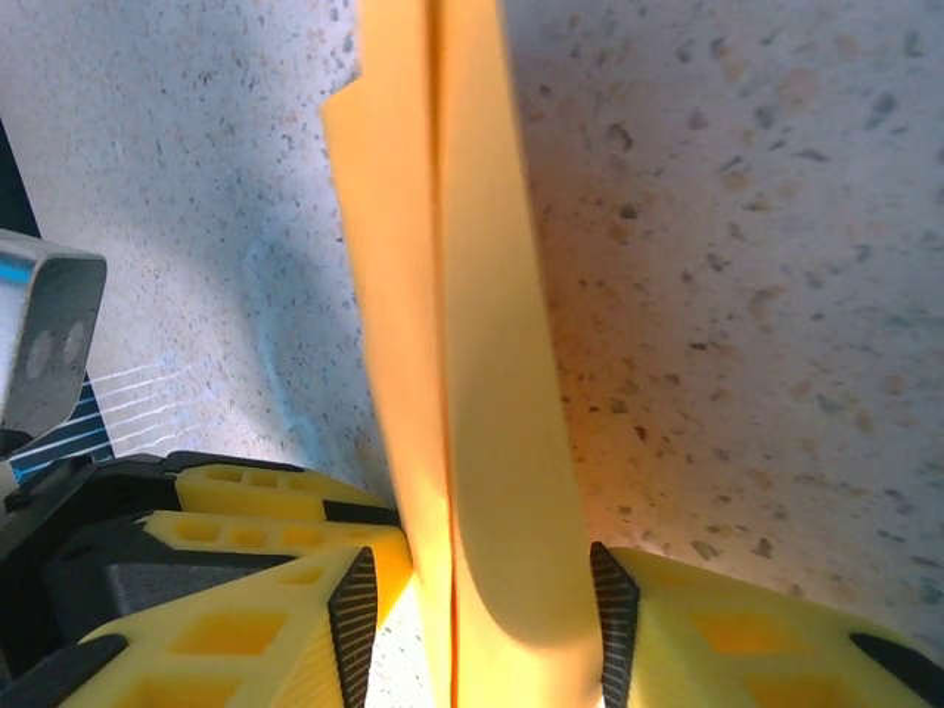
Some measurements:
What lateral offset separates the paper near x=443, y=295 from the gripper's fingertips? No need to be exact. Reply in plain English.
7 mm to the left to line up with the paper near x=443, y=295.
Which vertical way does the arm shift, in its camera's picture, to aim straight at the paper near x=443, y=295? Answer in a sentence.
The answer is up.
The paper near x=443, y=295 is how far from the camera? No need to be exact. Tell me briefly.
108 mm, roughly.
